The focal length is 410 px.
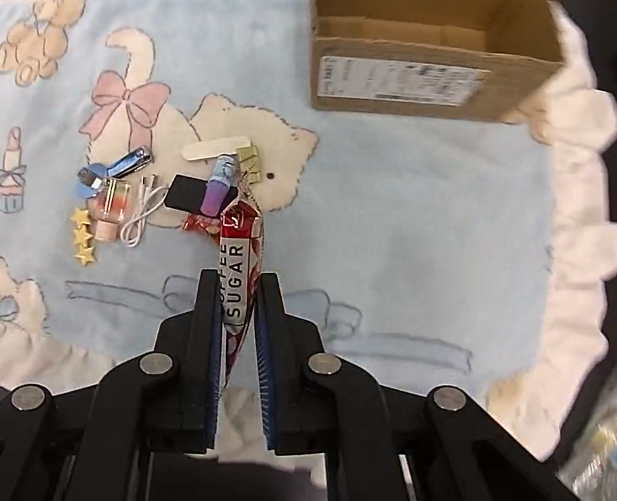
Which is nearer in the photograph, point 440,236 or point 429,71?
point 429,71

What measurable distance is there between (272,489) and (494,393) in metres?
0.228

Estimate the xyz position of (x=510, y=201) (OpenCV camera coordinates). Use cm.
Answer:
(19.8, -3.9, 36.4)

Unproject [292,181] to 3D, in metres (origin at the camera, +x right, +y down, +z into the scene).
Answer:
(-0.014, -0.062, 0.366)

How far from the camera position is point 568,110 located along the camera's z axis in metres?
0.358

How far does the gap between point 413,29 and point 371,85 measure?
0.408 feet

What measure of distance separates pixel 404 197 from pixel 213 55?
9.17 inches

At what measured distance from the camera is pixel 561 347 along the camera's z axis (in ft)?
1.170

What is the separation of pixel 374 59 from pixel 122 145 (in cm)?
25.7

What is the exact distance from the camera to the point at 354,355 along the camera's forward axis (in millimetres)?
359

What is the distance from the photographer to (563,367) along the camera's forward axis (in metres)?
0.357

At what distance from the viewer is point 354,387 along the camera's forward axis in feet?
0.238

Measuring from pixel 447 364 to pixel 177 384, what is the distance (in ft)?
1.101

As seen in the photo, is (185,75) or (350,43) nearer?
(350,43)

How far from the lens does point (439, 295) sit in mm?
362

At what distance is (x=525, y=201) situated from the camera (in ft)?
1.191

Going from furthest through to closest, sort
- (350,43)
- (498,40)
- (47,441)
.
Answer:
(498,40) > (350,43) > (47,441)

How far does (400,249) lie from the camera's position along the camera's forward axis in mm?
364

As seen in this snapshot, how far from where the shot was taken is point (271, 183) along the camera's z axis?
0.365 metres

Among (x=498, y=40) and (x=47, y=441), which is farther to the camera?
(x=498, y=40)

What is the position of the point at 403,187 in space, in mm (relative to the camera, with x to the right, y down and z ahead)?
(88, -55, 366)

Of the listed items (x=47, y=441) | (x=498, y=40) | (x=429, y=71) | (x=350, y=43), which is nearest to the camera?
(x=47, y=441)

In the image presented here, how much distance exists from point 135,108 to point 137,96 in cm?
1.3
